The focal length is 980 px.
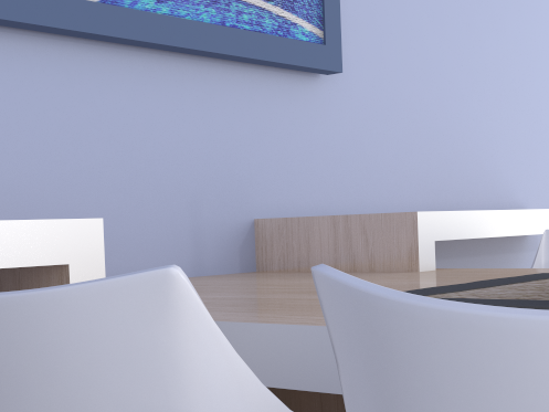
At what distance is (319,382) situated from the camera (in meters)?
0.98

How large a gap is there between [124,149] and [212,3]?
37 cm

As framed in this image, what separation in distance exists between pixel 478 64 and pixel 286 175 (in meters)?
0.97

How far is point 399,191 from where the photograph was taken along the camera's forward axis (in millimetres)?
2693

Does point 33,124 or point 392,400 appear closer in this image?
point 392,400

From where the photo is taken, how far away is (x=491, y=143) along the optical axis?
10.0 ft

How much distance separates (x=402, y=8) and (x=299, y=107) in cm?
54

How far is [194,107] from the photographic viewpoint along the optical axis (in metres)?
2.16

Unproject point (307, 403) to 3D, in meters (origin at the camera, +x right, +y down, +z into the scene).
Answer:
(0.07, 0.44, 2.17)

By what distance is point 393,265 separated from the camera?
2.00m

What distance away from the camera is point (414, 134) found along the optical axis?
2757 mm

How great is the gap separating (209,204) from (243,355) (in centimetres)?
115

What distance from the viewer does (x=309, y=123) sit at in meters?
2.43

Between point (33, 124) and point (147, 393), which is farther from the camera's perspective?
point (33, 124)

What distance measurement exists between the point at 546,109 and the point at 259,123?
1.43 meters

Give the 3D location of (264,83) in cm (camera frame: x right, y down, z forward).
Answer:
(-2, -29, 232)

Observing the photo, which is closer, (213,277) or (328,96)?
(213,277)

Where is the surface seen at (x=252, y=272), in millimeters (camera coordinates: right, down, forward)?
(-50, 152, 2254)

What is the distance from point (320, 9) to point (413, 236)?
0.69 meters

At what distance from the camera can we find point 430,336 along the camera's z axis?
0.54m

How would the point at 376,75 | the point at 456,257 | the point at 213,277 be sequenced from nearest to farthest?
1. the point at 213,277
2. the point at 376,75
3. the point at 456,257

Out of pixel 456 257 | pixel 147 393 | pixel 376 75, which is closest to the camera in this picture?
pixel 147 393

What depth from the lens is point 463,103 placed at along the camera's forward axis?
2.95 m
